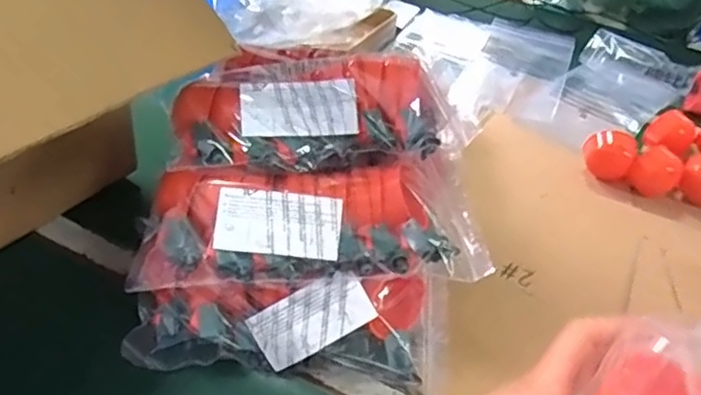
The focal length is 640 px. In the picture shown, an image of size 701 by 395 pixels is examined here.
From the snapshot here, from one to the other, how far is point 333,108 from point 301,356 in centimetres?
20.9

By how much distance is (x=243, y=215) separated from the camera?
20.35 inches

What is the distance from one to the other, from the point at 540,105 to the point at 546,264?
34.0 centimetres

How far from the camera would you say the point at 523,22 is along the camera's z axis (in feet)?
3.915

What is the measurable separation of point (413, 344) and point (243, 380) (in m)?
0.149

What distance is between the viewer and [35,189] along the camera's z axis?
59.6 centimetres

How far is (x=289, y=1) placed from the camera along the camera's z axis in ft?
3.171

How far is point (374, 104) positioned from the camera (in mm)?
564

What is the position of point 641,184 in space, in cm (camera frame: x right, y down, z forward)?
(35.6, -1.7, 79.0)

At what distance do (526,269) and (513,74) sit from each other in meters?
0.421

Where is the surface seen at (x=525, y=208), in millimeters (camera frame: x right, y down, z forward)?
(204, 13, 751)

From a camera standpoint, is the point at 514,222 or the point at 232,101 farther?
the point at 514,222

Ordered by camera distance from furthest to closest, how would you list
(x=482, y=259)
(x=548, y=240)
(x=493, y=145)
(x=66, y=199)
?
(x=493, y=145)
(x=548, y=240)
(x=66, y=199)
(x=482, y=259)

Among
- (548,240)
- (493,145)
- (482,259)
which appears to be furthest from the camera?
(493,145)

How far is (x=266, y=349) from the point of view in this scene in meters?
0.537

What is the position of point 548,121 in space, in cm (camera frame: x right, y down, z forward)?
(28.5, -11.0, 92.6)

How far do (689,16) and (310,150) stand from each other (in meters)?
1.024

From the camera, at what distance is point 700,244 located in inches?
28.61

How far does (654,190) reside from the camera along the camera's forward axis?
78.7 centimetres

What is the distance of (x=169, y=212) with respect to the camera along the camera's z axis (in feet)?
1.709

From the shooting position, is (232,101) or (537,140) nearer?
(232,101)

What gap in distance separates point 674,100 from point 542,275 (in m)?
0.488
